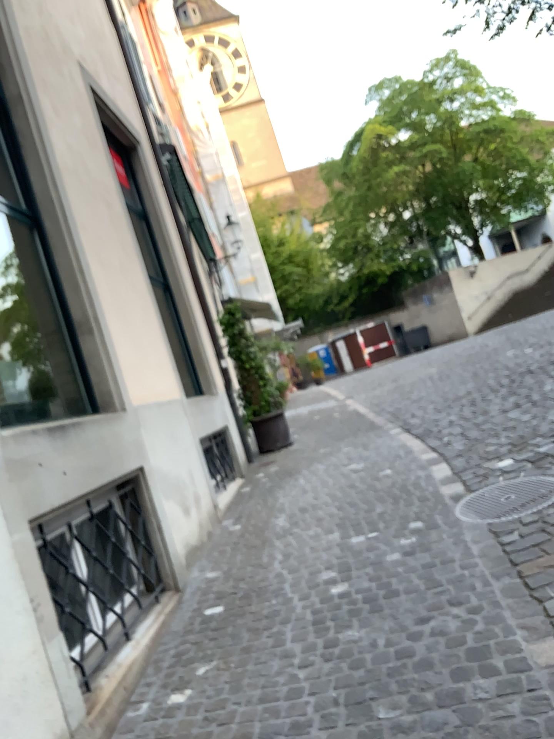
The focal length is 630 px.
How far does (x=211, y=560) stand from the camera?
14.7 feet

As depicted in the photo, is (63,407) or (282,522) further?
(282,522)

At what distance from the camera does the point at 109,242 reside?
4914 mm

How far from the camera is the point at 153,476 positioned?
4262mm

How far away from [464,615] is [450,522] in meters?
1.20

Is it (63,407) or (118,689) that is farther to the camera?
(63,407)

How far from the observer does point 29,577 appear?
242 cm

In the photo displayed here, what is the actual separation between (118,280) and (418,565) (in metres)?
3.02

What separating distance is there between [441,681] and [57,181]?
369 cm

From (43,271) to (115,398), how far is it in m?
1.01

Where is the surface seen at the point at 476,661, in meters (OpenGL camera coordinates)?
(0.76, -1.12, -2.39)

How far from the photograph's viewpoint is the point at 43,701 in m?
2.32

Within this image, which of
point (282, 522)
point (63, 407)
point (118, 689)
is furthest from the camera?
point (282, 522)

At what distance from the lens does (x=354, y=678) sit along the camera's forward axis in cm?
252

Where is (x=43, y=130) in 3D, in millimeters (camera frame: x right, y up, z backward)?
(-1600, 1618, -4262)

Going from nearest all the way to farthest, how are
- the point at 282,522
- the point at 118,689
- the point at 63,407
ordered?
the point at 118,689, the point at 63,407, the point at 282,522

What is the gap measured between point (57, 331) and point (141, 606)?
190 centimetres

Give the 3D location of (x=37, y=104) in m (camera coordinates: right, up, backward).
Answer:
(-1.66, 1.82, -4.31)

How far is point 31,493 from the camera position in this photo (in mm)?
2654

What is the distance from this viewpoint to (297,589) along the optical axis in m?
3.56

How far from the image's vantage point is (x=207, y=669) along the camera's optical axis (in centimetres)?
296

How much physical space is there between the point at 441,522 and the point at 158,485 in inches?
76.5
